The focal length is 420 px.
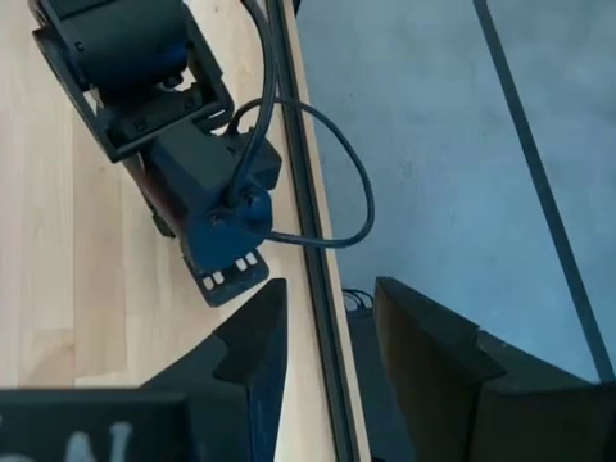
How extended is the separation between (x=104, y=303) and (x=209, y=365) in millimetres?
394

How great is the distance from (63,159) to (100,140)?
0.260m

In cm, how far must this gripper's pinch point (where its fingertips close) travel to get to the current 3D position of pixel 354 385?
35.9

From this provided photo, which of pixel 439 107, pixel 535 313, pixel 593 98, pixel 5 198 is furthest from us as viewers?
pixel 593 98

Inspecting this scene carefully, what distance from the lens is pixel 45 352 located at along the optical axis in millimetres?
378

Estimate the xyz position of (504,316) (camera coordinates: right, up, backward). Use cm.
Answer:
(71.7, -31.1, -153.0)

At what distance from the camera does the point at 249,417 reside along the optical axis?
6.1cm

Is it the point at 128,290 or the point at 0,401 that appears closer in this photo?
the point at 0,401

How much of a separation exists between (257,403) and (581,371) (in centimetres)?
185.6

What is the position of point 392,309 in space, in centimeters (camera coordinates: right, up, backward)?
(1.8, -1.7, -9.1)

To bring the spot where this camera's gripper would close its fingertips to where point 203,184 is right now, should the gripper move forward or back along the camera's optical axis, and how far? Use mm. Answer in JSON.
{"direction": "forward", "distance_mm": 107}

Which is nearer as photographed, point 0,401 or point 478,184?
point 0,401

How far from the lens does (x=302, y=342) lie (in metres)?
0.443

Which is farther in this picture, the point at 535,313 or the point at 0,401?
the point at 535,313

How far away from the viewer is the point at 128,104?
0.232 m

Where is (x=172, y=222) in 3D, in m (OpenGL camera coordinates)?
(-0.077, 0.005, -0.232)

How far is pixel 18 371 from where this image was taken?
368 millimetres

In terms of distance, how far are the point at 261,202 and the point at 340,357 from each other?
252 millimetres

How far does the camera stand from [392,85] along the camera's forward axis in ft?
5.653

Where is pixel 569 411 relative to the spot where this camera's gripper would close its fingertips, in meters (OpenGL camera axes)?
(0.021, 0.000, 0.066)

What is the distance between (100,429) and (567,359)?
6.072ft

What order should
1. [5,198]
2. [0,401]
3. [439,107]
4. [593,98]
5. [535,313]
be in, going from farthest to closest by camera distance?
1. [593,98]
2. [439,107]
3. [535,313]
4. [5,198]
5. [0,401]

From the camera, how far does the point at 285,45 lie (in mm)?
538

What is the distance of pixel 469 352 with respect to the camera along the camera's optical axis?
0.068 meters

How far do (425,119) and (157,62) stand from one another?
1.629 m

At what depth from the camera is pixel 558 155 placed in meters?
1.836

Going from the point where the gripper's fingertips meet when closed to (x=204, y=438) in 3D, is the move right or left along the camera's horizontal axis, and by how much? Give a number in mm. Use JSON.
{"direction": "left", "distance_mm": 16}
